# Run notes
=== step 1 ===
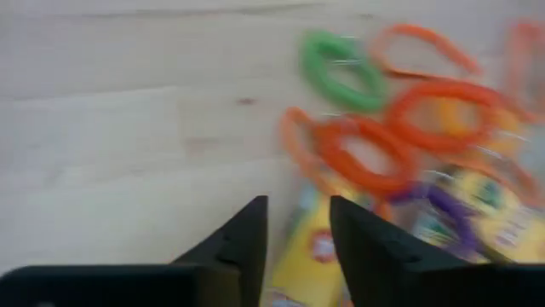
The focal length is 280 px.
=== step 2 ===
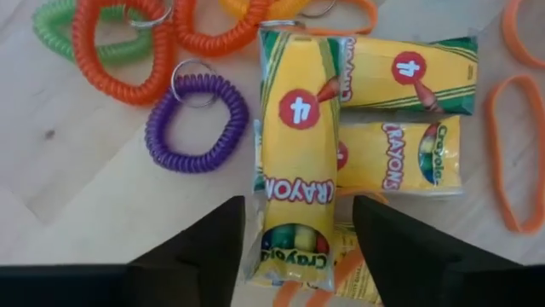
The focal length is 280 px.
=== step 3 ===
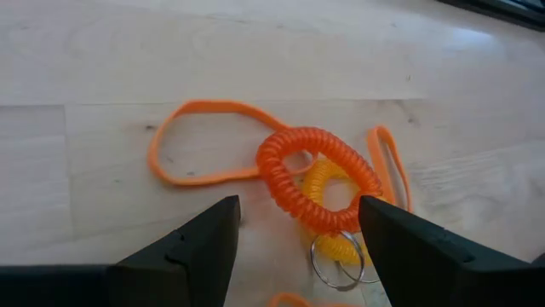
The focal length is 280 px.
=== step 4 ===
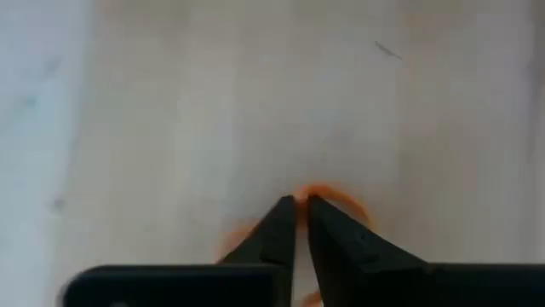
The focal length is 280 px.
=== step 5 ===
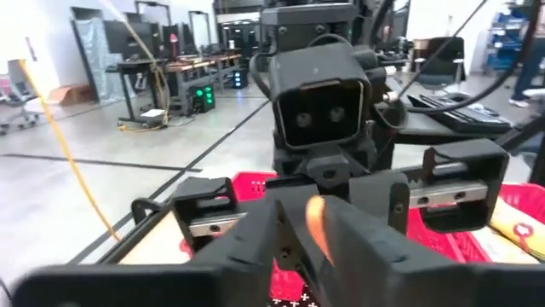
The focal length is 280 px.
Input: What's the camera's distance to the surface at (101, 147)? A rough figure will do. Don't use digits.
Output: three hundred forty-seven centimetres
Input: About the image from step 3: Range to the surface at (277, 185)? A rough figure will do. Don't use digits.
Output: eleven centimetres
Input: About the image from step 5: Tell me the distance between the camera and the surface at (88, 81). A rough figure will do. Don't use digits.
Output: five hundred forty-eight centimetres
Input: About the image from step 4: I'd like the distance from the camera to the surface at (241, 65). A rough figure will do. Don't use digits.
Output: eleven centimetres
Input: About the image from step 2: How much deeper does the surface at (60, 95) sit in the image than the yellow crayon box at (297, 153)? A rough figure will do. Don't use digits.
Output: five centimetres
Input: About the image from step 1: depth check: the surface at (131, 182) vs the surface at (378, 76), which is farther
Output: the surface at (378, 76)
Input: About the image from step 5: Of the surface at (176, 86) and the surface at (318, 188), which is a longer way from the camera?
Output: the surface at (176, 86)
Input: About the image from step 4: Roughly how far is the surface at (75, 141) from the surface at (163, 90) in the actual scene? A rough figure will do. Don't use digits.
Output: four centimetres
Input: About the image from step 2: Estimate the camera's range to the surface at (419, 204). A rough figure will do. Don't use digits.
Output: fourteen centimetres
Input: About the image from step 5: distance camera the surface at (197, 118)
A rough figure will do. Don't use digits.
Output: four hundred fifty-one centimetres
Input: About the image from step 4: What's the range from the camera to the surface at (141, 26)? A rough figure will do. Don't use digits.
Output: eleven centimetres
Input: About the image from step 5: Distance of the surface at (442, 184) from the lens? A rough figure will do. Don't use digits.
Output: sixteen centimetres
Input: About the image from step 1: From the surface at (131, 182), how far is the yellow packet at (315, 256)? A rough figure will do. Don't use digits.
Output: ten centimetres
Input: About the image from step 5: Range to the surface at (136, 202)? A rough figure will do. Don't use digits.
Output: sixty centimetres
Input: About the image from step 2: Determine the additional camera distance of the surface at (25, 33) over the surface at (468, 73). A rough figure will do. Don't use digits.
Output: two centimetres
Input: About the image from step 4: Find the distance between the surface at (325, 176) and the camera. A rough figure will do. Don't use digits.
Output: ten centimetres
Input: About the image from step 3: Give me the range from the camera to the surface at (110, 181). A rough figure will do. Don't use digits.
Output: eight centimetres
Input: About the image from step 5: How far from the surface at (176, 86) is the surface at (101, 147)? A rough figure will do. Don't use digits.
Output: one hundred seventy centimetres
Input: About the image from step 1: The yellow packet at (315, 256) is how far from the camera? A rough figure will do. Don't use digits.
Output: thirteen centimetres
